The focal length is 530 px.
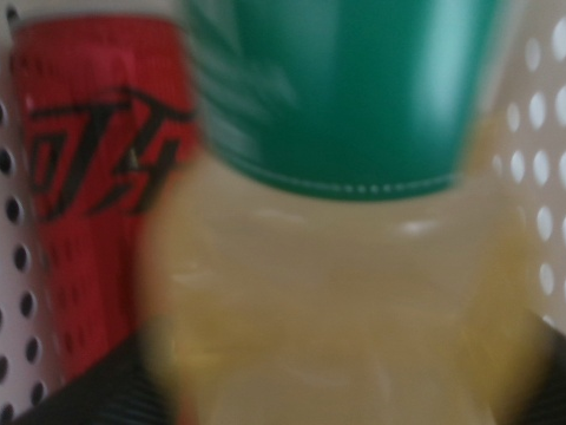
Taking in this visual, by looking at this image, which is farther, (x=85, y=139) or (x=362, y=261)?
(x=362, y=261)

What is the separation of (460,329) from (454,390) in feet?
0.103

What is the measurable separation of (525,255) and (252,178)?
0.433 ft

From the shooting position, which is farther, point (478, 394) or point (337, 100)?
point (337, 100)

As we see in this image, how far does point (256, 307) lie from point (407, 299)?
0.204ft

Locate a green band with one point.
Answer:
(347, 106)

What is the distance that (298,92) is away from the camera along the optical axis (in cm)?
27.0

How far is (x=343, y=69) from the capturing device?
266mm

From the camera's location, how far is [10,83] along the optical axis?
18.3 cm

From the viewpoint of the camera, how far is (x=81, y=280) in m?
0.185

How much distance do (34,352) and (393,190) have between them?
0.172m

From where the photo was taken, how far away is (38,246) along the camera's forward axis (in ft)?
0.609

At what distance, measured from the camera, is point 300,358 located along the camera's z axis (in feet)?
0.600

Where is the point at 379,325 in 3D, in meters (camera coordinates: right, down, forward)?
(0.036, 0.043, 0.200)

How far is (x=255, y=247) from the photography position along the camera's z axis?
23.2 cm

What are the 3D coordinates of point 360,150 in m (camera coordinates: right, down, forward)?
(0.039, -0.032, 0.271)

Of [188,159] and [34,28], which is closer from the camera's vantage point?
[34,28]

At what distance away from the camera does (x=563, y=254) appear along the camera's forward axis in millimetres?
204
